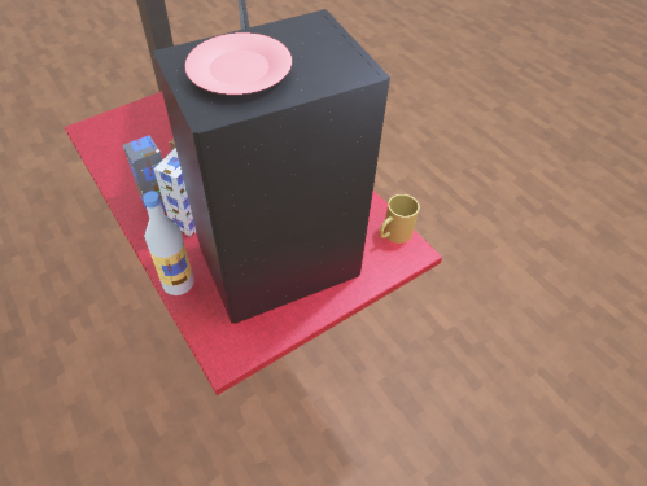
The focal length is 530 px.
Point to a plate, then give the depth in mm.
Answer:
[237, 64], 868 mm

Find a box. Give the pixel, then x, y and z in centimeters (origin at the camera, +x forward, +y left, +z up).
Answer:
(144, 165), at (126.2, 43.3, 18.9)

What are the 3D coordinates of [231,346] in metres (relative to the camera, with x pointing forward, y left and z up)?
(1.167, 0.203, -0.229)

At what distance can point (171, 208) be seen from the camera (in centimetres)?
129.4

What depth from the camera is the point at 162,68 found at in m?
0.863

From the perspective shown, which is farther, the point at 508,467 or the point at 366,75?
the point at 508,467

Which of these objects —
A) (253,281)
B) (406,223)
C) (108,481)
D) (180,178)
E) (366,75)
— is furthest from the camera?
(108,481)

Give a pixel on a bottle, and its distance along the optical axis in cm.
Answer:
(167,248), 110.5 cm

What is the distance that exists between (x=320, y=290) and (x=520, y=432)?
1195 millimetres

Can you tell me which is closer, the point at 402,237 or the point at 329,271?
the point at 329,271

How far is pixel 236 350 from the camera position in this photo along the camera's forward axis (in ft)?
3.811

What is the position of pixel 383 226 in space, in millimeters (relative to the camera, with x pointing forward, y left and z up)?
(1295, -143, 41)

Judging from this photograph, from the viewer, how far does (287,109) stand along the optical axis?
808 millimetres

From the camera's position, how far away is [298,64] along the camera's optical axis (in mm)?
879

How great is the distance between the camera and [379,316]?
2.291m

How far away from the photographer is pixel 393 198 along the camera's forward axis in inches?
52.27

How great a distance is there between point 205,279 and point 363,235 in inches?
15.83

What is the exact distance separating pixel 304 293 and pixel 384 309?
1133 millimetres

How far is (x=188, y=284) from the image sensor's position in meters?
1.238

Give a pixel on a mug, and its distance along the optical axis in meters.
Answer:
(398,224), 1.308 meters

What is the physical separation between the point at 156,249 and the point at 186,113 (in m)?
0.404
